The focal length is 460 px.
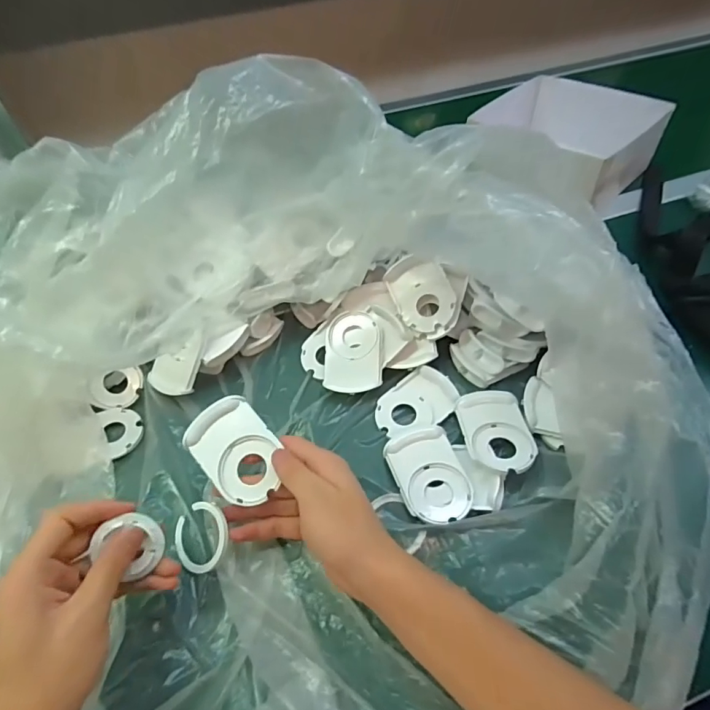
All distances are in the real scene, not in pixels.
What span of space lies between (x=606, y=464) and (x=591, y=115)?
62.9 centimetres

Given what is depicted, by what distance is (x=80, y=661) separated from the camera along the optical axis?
0.250 m

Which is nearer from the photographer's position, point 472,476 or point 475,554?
point 475,554

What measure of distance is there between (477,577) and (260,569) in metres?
0.163

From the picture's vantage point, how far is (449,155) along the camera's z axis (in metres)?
0.336

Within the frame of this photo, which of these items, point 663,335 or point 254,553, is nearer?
point 663,335

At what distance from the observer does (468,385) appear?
455 millimetres

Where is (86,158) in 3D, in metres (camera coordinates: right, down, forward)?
(-0.256, -0.187, 0.436)

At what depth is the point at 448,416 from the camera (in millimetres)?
432

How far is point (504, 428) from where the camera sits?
1.331ft

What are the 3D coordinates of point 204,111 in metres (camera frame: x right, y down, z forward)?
(-0.128, -0.207, 0.389)

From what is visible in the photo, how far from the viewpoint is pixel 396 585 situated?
10.97 inches

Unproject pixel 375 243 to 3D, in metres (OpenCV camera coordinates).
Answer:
(0.018, -0.100, 0.410)

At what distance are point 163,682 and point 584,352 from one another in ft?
1.197

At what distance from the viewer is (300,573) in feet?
1.148

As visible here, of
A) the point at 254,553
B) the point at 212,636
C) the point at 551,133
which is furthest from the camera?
the point at 551,133

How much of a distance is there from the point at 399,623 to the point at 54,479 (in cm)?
31.0

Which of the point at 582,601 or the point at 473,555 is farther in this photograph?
the point at 473,555

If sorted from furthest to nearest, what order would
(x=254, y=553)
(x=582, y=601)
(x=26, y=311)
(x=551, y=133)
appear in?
(x=551, y=133) > (x=26, y=311) > (x=254, y=553) > (x=582, y=601)

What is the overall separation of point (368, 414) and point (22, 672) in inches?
11.63

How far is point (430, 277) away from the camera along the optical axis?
0.458 m

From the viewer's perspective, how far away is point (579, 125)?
2.379 feet

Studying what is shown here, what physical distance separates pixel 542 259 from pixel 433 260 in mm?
150
